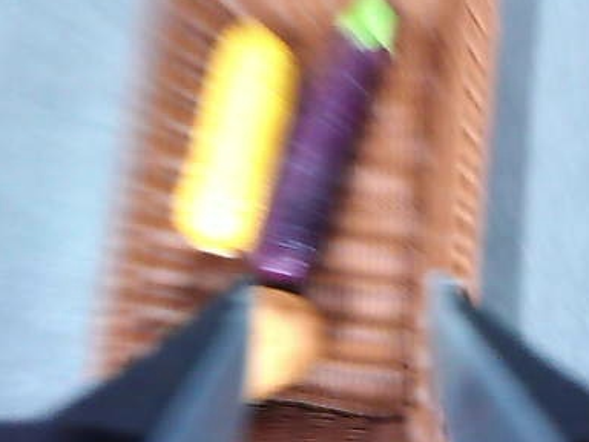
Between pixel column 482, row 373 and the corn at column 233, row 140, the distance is 31 cm.
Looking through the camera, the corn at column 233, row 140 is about 39 cm away.
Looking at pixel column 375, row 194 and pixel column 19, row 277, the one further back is pixel column 19, row 277.
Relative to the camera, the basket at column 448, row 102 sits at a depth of 37 cm.
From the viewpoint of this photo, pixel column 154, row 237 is 41 cm away.
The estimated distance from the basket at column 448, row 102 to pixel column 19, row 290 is 31 cm.
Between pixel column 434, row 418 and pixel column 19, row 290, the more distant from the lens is pixel column 19, row 290.
